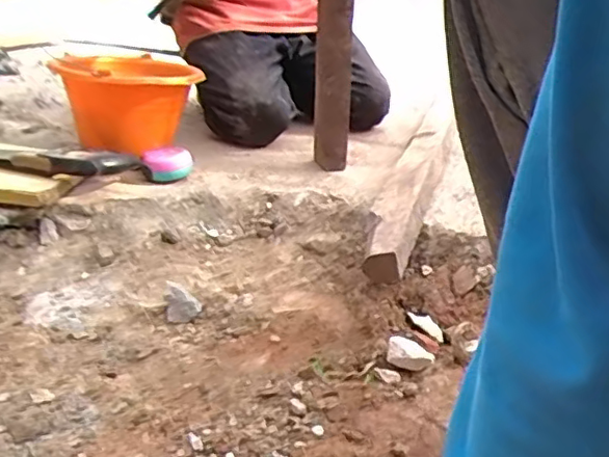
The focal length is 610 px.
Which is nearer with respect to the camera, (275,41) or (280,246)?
(280,246)

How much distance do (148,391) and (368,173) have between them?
57.5cm

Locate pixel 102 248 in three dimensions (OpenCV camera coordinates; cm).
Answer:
(-30.4, 3.0, 92.4)

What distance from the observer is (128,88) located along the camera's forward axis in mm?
1019

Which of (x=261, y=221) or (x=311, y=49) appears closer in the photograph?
(x=261, y=221)

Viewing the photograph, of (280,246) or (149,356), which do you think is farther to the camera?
(280,246)

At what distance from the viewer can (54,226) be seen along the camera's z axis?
947mm

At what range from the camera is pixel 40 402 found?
0.69 meters

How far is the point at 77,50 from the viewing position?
8.657 ft

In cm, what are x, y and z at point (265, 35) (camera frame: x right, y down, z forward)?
(-8.5, -41.8, 133.3)

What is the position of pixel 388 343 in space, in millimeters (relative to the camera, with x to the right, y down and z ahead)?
(105, 145, 775)

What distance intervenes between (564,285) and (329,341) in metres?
0.56

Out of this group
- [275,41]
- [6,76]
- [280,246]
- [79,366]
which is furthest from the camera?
[6,76]

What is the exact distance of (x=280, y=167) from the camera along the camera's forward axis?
113.7 centimetres

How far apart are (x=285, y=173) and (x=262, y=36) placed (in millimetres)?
380

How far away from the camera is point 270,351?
2.517 ft

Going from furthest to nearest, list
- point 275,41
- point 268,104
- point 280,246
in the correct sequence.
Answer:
point 275,41
point 268,104
point 280,246

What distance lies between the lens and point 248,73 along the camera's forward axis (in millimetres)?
1192

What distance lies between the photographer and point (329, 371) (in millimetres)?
732

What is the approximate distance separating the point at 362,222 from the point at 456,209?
15.3 centimetres

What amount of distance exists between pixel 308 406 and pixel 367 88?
0.80 meters

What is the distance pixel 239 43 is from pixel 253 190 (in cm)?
41.8

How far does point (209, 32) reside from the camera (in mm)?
1302
